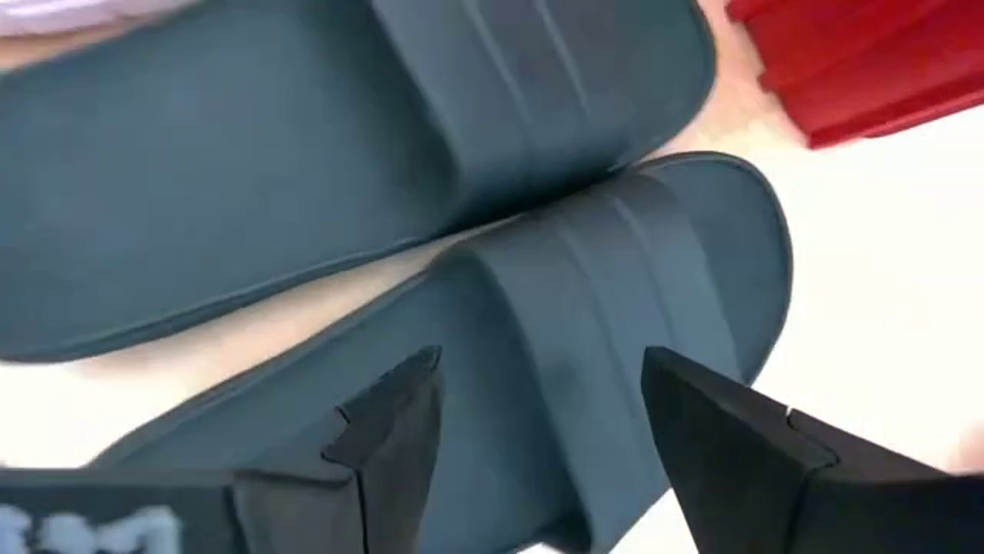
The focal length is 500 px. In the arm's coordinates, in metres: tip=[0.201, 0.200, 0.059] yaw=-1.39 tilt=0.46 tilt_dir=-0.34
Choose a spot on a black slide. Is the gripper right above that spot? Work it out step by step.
Black slide: at (561, 339)
Spot straight below the gripper: (521, 356)
Offset right in the image: about 0.011 m
Offset up in the image: about 0.004 m
Image right, in the arm's axes = (cos(yaw), sin(yaw)) = (cos(-1.39), sin(-1.39)) = (0.180, -0.984)
Image up, in the arm's axes = (-sin(yaw), cos(yaw)) = (0.984, 0.180)
Move = offset right * image right + offset up * image up = 0.011 * (0.180, -0.984) + 0.004 * (0.984, 0.180) = (0.006, -0.010) m
Goal = tip + move = (0.201, 0.200) + (0.006, -0.010) = (0.207, 0.190) m
Distance to move = sqrt(0.006^2 + (-0.010)^2) = 0.012 m
Lined up (within 0.02 m)? 0.012 < 0.02, so yes
